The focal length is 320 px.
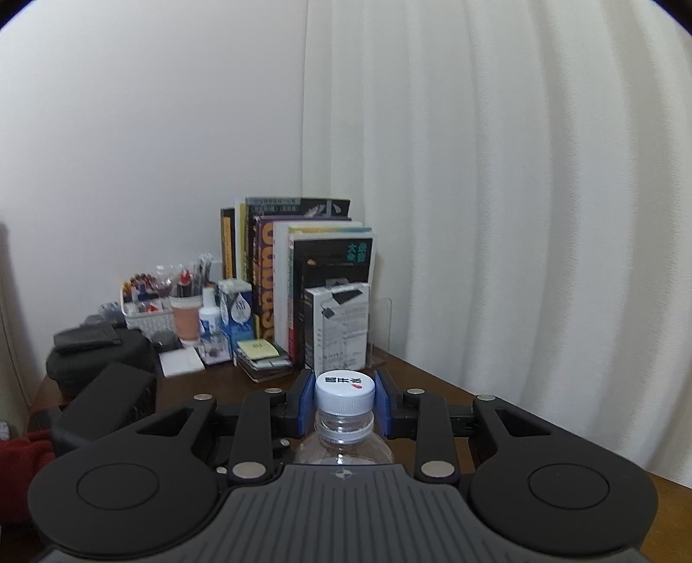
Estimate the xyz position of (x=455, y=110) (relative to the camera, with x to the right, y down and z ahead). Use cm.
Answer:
(17.7, -30.5, 44.2)

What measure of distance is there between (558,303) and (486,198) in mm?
182

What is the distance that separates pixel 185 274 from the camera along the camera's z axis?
1.847 feet

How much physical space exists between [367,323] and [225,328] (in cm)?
26.2

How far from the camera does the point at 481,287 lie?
1.502ft

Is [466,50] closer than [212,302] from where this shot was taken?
Yes

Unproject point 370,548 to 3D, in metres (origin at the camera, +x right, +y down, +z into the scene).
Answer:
(0.004, 0.037, 0.037)

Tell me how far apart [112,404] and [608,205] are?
50.4cm

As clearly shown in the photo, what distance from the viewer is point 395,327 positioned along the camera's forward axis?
614 millimetres

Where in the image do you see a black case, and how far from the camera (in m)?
[100,351], 0.421 m

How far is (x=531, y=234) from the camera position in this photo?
39.1 cm

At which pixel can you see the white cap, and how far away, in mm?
(345, 393), 120 mm

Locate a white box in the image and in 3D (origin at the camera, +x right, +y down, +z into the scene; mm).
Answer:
[337, 325], at (-13, 43, 492)

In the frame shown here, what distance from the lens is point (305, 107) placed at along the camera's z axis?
785 mm

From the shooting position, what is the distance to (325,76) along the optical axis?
0.704 metres

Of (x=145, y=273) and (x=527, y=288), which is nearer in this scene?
(x=527, y=288)

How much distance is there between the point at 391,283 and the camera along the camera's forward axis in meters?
0.615

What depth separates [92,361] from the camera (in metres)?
0.388

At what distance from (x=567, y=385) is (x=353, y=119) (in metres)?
0.652
